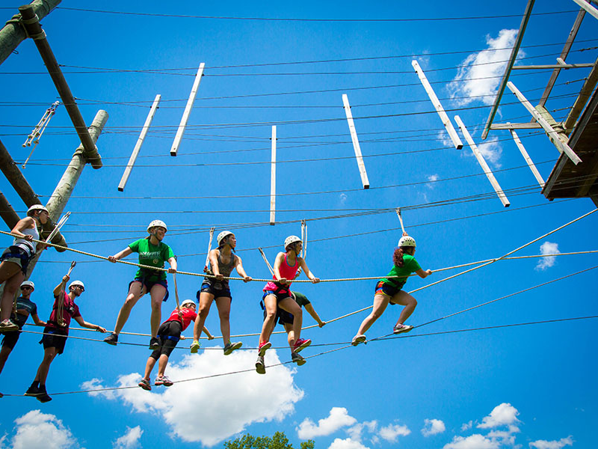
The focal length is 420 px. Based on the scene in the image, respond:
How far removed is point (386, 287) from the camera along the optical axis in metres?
6.48

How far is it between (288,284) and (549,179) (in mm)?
5286

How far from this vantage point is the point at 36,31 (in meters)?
6.43

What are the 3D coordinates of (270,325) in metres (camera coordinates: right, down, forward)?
(-0.41, 1.42, 5.94)

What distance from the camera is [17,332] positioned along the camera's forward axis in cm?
634

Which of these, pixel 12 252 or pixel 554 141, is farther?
pixel 554 141

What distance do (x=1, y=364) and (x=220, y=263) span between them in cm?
357

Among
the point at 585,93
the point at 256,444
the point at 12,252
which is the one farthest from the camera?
the point at 256,444

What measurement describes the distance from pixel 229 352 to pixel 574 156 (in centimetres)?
651

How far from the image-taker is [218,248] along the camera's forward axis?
6440mm

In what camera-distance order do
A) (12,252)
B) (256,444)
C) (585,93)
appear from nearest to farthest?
(12,252)
(585,93)
(256,444)

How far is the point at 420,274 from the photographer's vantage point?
644 centimetres

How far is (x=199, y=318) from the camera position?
5983mm

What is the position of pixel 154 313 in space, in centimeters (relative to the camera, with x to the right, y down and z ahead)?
(-210, 130, 610)

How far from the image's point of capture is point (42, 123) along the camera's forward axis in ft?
24.3

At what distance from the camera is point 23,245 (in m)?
5.71

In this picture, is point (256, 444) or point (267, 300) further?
point (256, 444)

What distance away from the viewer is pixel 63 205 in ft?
22.7

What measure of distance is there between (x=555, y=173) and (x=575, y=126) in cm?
87

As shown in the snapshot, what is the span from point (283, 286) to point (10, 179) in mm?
4508

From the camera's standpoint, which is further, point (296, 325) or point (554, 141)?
point (554, 141)

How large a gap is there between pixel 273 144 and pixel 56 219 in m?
4.20

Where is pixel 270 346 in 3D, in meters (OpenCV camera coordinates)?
(-0.39, 1.66, 5.74)
